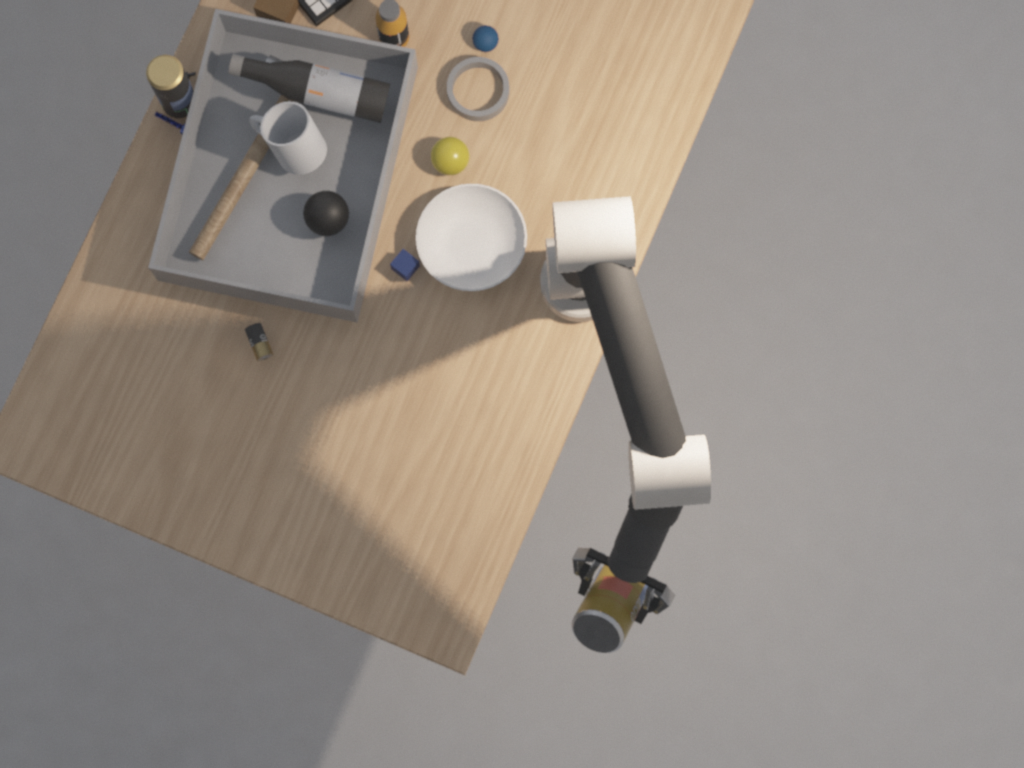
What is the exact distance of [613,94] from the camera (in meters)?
2.998

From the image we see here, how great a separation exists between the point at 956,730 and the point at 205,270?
65.71 inches

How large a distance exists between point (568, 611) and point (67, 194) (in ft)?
4.123

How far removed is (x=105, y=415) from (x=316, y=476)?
31.9 cm

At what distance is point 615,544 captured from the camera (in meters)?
2.620

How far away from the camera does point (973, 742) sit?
3.685 metres

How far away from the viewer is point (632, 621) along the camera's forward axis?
105.66 inches

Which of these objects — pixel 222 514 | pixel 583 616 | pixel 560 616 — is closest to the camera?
pixel 583 616

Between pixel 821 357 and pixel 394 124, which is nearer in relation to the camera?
pixel 394 124

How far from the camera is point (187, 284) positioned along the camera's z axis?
9.602 ft

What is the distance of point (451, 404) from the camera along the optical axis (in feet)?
9.541

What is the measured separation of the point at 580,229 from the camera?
7.936ft

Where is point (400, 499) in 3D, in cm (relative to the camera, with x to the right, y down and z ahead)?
(-15.9, 16.5, 288.1)

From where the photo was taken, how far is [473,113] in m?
2.969

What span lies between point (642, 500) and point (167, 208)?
85.9 cm

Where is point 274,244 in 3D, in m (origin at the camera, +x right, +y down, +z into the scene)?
(-0.348, -0.204, 2.953)

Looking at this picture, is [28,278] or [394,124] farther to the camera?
[28,278]

